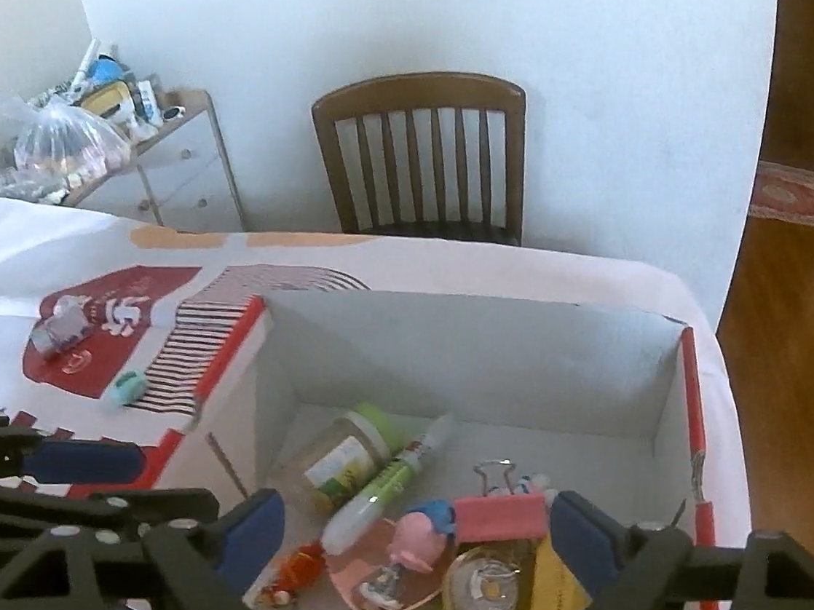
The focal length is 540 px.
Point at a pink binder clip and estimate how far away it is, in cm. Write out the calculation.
Location: (501, 513)
Edges: (500, 496), (502, 541)
Size in the image = √((502 - 500)² + (541 - 496)²) = 45 px
Actual size ≈ 2.4 cm
Distance = focal length × actual size / size in the image = 540 × 2.4 / 45 = 28.8 cm
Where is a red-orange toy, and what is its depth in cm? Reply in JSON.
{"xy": [293, 575], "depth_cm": 29.3}
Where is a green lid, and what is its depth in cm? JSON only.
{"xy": [380, 426], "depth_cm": 33.9}
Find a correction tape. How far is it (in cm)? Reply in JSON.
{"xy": [486, 593], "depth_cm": 26.4}
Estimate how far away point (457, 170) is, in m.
1.142
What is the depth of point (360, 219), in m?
1.239
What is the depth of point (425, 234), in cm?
121.4
